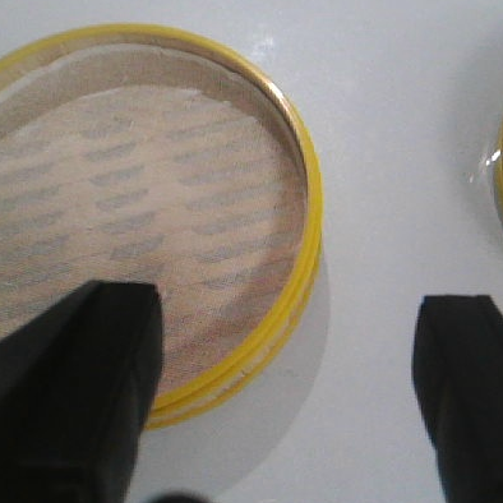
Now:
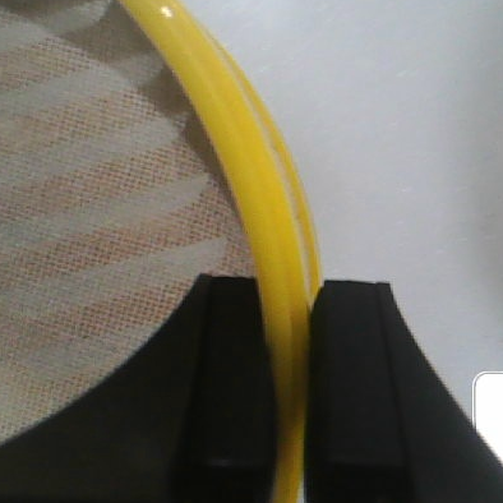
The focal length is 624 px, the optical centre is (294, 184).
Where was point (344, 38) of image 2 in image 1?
[385, 95]
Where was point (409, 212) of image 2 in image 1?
[420, 172]
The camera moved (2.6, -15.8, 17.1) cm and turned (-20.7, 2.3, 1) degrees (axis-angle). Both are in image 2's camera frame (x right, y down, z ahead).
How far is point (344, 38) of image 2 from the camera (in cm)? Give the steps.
Match in image 1: (385, 95)
Lens distortion: small
Corrected for the turn = (385, 95) rotated by (20.7, -2.3, -1) degrees = (365, -160)
Shift in y = -160 - 38 = -198 px
Pixels from centre = -160 - 184 = -344 px
Depth = (focal length · move down - pixels from centre · move ahead) / shift = (624 · (-15.8) - (-344) · 17.1) / (-198) = (-9859.2 - (-5882.4)) / (-198) = -3976.8 / (-198) = 20.1 cm
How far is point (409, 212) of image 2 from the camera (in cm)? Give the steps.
Match in image 1: (420, 172)
Lens distortion: small
Corrected for the turn = (420, 172) rotated by (20.7, -2.3, -1) degrees = (400, -67)
Shift in y = -67 - 212 = -279 px
Pixels from centre = -67 - 184 = -251 px
Depth = (focal length · move down - pixels from centre · move ahead) / shift = (624 · (-15.8) - (-251) · 17.1) / (-279) = (-9859.2 - (-4292.1)) / (-279) = -5567.1 / (-279) = 20.0 cm
